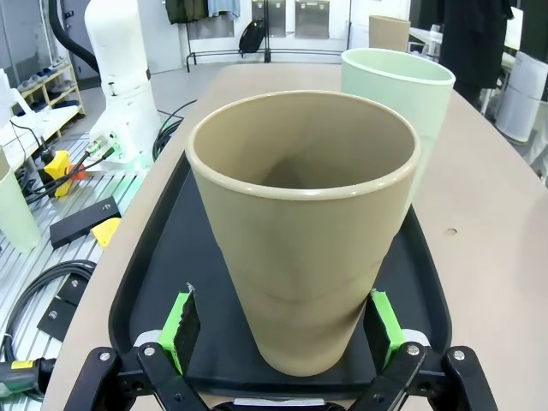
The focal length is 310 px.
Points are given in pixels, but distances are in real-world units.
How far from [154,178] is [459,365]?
1.196 ft

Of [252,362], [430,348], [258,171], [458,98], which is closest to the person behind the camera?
[430,348]

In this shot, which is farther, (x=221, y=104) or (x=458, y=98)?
(x=458, y=98)

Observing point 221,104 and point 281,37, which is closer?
point 221,104

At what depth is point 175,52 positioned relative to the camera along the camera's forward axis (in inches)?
131.78

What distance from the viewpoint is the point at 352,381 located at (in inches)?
7.14

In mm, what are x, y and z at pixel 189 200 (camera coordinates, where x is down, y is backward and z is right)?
(-12, -326, -94)

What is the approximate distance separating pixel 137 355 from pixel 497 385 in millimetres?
243

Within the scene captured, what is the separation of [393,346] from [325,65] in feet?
2.503

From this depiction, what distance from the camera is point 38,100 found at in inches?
86.96

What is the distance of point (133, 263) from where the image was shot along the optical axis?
0.246 m

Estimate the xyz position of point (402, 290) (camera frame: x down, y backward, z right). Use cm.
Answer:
(6.4, -23.4, 10.4)

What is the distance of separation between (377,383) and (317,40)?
3.917 metres

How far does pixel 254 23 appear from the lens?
3.155 m

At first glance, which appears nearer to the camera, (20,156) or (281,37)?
(20,156)

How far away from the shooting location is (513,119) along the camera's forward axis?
2147 mm

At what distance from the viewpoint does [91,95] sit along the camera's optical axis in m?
3.176

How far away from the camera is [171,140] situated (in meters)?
0.433

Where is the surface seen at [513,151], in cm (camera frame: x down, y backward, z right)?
(-10.5, -42.1, 41.4)

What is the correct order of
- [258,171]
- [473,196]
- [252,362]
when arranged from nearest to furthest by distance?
[258,171] < [252,362] < [473,196]

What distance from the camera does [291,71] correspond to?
0.685 metres

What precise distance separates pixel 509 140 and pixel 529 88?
564 millimetres

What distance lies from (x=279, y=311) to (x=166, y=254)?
17.4 cm
